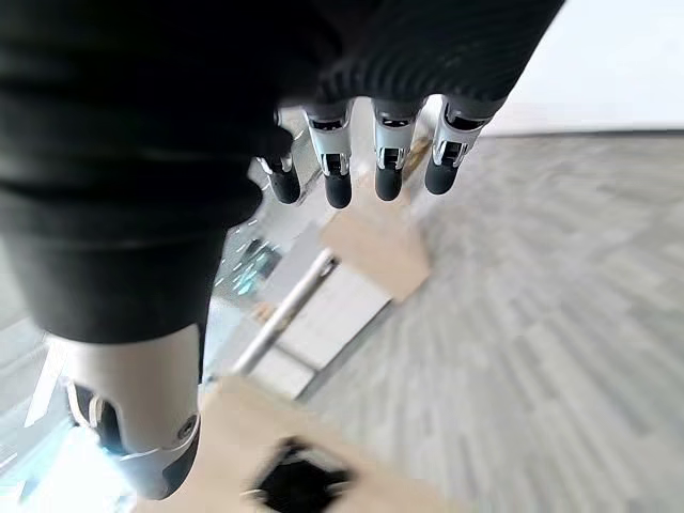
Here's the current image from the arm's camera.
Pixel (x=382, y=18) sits 7cm from the camera.
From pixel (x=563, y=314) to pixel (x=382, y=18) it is 126cm.
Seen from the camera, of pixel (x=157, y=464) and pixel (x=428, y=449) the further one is pixel (x=428, y=449).
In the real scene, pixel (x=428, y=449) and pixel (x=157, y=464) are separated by 131cm, point to point.
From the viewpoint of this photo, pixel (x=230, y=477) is 17cm away.
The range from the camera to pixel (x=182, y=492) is 17cm.
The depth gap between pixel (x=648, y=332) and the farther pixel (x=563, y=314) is 24cm.
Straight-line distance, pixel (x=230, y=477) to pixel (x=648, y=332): 107cm.
